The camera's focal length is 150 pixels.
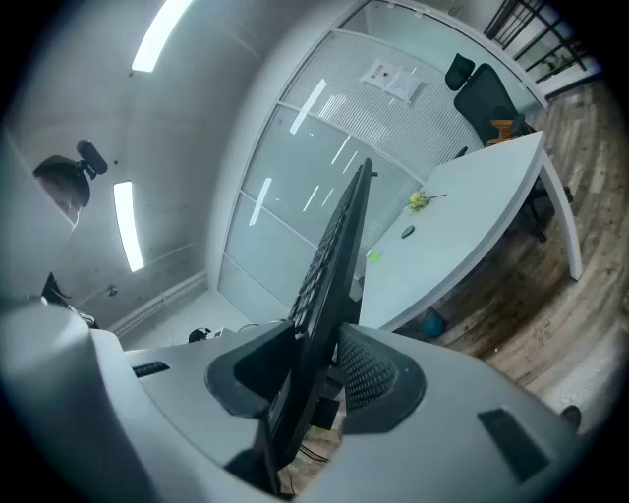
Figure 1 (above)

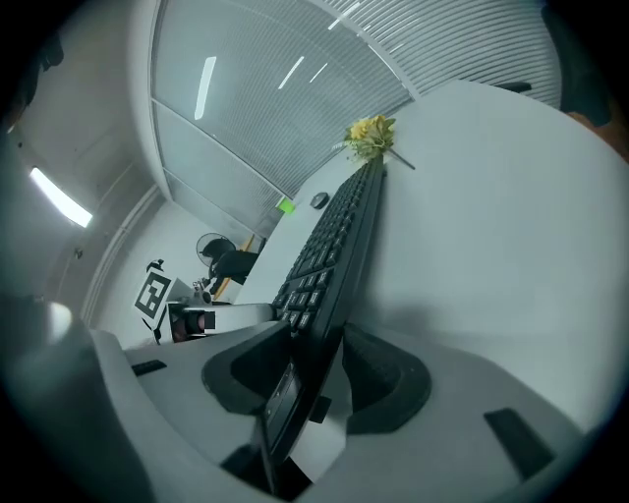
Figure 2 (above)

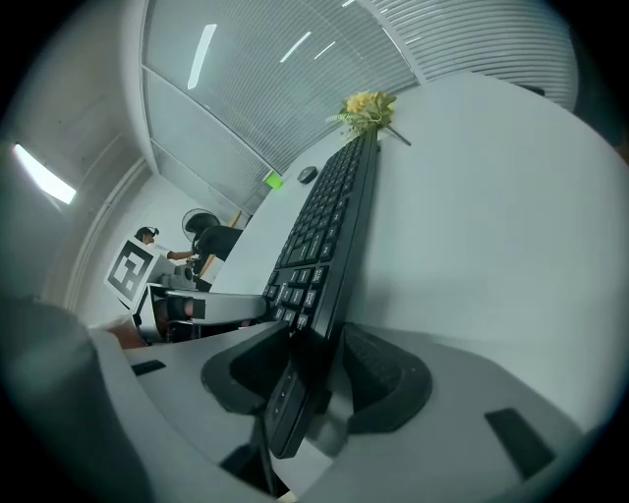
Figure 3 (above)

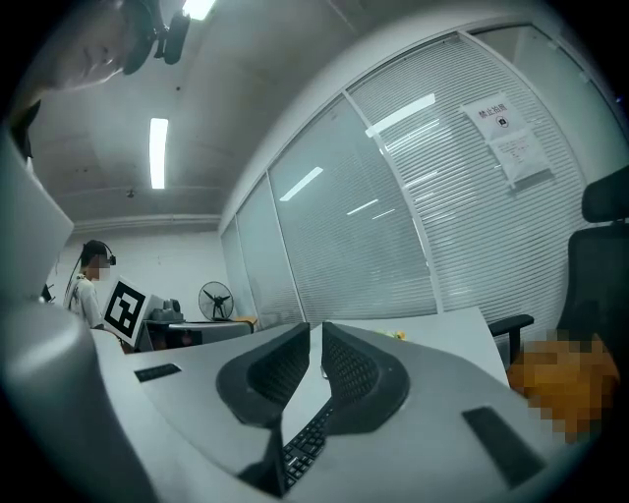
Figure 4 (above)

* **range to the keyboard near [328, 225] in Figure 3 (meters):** 0.14
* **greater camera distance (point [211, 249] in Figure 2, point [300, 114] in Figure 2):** point [211, 249] in Figure 2
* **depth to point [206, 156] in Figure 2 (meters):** 1.03
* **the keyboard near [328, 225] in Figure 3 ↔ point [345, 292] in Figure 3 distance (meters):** 0.06
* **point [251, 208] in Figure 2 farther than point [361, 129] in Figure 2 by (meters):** 1.24
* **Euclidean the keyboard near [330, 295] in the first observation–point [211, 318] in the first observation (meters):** 3.10
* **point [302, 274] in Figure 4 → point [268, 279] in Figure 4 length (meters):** 0.59
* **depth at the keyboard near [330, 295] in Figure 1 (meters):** 0.11
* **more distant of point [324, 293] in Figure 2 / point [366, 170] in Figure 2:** point [366, 170] in Figure 2
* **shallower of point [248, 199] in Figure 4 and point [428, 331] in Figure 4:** point [428, 331] in Figure 4
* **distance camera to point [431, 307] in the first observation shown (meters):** 0.97
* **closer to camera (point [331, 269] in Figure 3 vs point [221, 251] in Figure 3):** point [331, 269] in Figure 3
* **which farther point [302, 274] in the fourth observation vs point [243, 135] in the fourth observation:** point [243, 135] in the fourth observation
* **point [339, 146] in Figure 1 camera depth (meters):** 1.15
